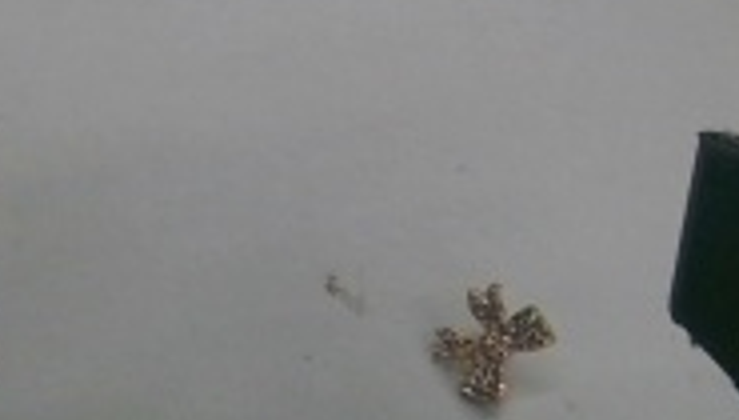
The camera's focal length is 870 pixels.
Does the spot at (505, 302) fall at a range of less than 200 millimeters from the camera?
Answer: Yes.
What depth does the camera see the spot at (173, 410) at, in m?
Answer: I'd estimate 0.128 meters.
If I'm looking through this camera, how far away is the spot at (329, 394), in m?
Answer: Around 0.136 meters.
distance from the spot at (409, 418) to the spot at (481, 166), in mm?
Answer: I'd say 55 millimeters.
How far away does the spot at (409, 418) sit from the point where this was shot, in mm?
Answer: That's 136 millimeters.
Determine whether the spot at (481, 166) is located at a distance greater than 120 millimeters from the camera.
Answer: Yes.
